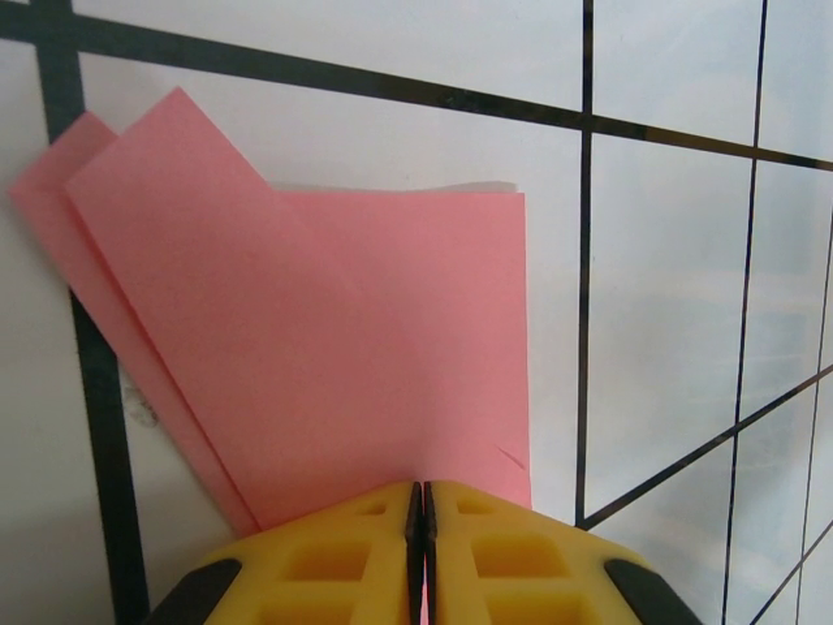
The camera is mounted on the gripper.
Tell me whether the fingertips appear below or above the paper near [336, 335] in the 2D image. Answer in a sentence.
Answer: The fingertips appear below the paper near [336, 335] in the 2D image.
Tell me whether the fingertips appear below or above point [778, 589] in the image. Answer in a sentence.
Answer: The fingertips appear above point [778, 589] in the image.
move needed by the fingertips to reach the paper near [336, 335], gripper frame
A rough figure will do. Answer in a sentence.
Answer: Your fingertips get to the paper near [336, 335] if you move the hand 14 mm left, 34 mm up and 2 mm forward.
